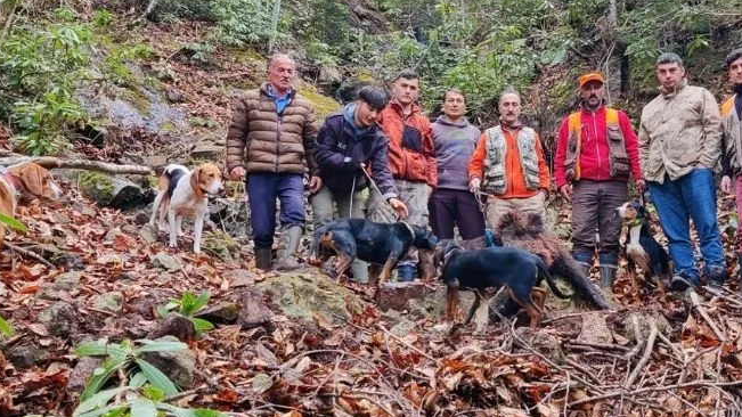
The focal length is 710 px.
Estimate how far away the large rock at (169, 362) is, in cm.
312.7
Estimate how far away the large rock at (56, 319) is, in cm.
359.6
